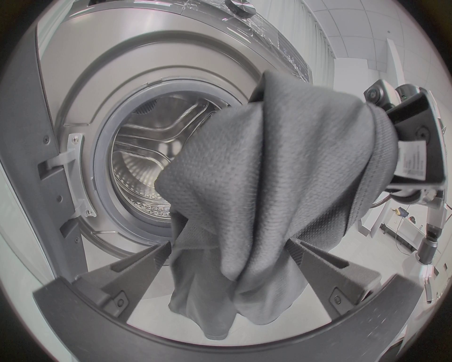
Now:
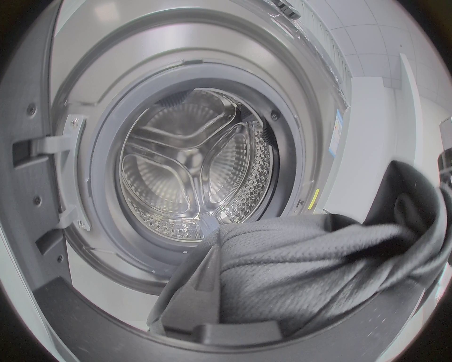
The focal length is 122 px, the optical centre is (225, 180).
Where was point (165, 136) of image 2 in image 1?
[146, 131]
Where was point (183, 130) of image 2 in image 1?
[162, 122]
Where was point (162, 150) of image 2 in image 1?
[144, 143]
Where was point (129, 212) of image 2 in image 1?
[124, 200]
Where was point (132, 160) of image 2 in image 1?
[118, 155]
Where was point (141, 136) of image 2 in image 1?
[123, 133]
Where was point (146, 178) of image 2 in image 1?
[132, 171]
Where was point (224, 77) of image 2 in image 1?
[182, 88]
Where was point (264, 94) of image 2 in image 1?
[218, 95]
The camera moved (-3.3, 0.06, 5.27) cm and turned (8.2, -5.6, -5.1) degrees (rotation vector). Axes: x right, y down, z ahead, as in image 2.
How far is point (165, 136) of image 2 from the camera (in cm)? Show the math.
Same point in image 1: (146, 131)
Lens distortion: too large to triangulate
Depth ≈ 35.0 cm
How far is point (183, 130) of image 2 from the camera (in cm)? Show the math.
Same point in image 1: (162, 122)
Lens distortion: too large to triangulate
Depth ≈ 36.7 cm
